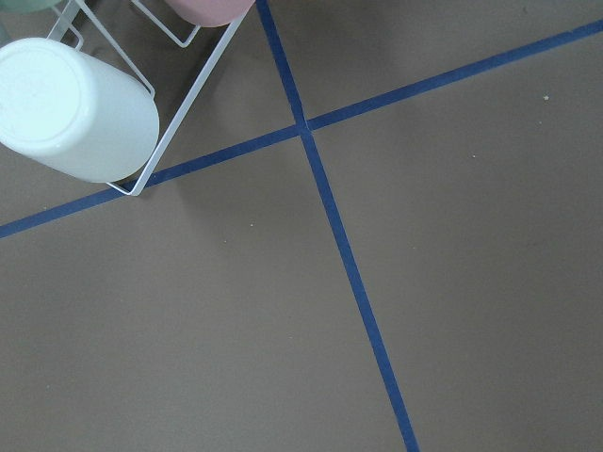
Camera-to-surface at (439, 170) range? Round it.

37 centimetres.

Estimate how far from the lens the surface at (394, 121) is. Round it.

37 centimetres.

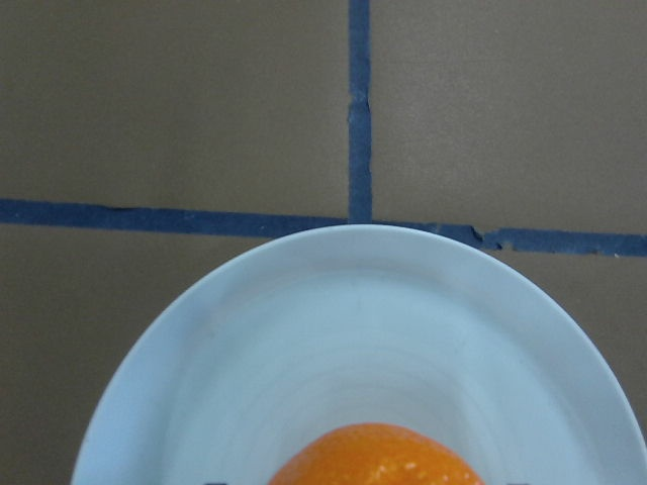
Camera-to-surface at (116, 161) range? Round it.

19 centimetres.

Estimate how far from the lens the surface at (278, 79) is. Round it.

20 centimetres.

